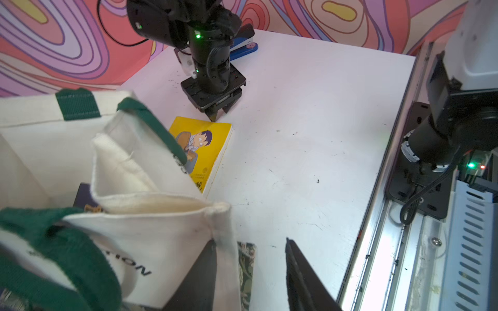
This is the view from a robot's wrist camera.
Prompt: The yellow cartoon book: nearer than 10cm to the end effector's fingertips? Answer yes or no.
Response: No

